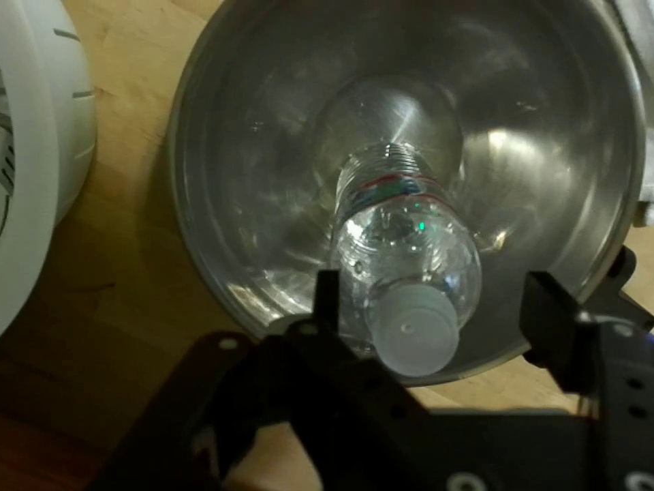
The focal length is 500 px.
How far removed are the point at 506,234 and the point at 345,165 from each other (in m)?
0.11

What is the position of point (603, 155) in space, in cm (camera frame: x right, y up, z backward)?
(13.2, 4.3, -23.6)

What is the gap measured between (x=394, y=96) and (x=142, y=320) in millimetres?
246

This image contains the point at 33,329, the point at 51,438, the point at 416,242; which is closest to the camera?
the point at 416,242

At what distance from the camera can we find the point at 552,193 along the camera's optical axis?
26.8 cm

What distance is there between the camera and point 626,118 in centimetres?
21.9

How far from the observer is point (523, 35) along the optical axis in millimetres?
246

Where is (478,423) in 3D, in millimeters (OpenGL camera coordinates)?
(28, -33, -92)

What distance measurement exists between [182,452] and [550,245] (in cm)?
23.5

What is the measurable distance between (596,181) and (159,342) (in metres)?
0.32

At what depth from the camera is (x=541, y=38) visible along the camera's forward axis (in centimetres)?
23.9

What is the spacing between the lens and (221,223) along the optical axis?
0.26 meters

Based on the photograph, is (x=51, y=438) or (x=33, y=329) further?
(x=33, y=329)

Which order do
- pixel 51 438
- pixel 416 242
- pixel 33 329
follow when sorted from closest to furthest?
pixel 416 242, pixel 51 438, pixel 33 329

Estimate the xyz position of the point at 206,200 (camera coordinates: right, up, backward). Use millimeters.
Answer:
(-59, 22, -248)

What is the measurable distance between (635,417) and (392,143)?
0.819 feet

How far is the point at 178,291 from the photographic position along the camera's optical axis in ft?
1.23

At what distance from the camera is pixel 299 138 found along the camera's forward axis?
1.056ft

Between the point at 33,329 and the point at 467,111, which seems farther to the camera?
the point at 33,329

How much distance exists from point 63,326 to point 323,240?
0.713ft

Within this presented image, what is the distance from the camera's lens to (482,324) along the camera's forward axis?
0.27 m

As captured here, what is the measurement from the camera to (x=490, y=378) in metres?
0.39

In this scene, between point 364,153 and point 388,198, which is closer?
point 388,198
